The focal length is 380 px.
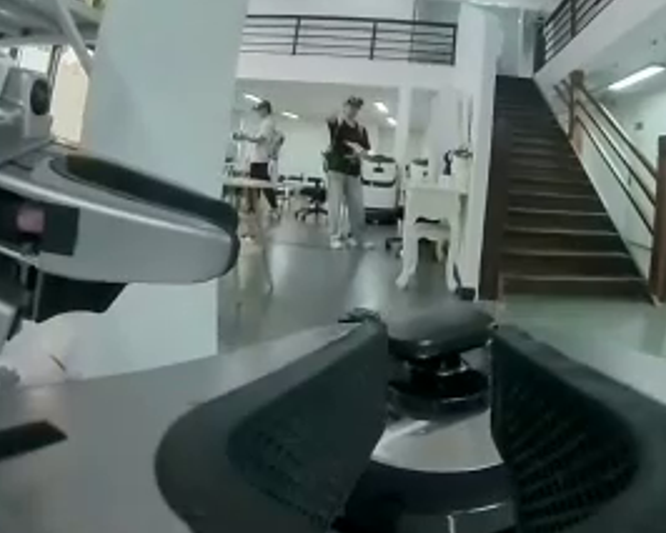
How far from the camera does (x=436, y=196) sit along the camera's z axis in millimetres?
2657

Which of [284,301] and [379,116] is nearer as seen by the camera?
[284,301]

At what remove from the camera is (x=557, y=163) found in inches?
139.56

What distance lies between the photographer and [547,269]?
8.643 ft

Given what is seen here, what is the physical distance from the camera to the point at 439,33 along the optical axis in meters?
5.635

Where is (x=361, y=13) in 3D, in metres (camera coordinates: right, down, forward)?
(0.332, -4.455, 5.803)

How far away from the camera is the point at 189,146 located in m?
0.800

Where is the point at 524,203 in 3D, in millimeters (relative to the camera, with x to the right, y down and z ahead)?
(1746, -509, 3181)

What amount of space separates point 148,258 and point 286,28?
7.244 metres

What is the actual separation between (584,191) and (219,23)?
3655 mm

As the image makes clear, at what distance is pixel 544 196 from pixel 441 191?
1334mm

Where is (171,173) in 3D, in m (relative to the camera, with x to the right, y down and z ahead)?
(-0.339, -0.174, 0.778)

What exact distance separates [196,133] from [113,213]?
75.2 cm

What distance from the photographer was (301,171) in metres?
6.753

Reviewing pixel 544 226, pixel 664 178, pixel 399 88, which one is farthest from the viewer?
pixel 399 88

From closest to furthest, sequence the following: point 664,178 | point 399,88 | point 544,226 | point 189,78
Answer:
point 189,78, point 664,178, point 544,226, point 399,88

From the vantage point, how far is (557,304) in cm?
238.0

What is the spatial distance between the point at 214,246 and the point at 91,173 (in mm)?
98

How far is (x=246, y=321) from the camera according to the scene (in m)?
2.255

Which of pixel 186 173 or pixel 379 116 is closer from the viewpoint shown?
pixel 186 173

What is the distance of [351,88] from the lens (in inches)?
241.13

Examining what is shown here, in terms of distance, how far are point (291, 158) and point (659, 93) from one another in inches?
235.04
